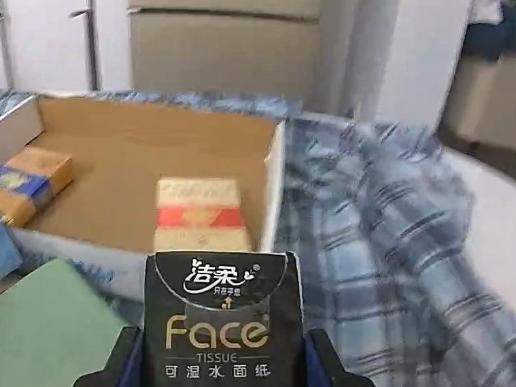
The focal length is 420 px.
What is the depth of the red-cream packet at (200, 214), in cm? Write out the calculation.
True size: about 5.6 cm
Endpoints: (156, 214), (243, 214)
Apparent size = 243 - 156 = 87 px
Distance = focal length * true size / apparent size = 420 * 5.6 / 87 = 27.0 cm
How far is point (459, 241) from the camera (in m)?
0.237
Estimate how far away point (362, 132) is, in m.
0.344
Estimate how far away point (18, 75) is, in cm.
161.6
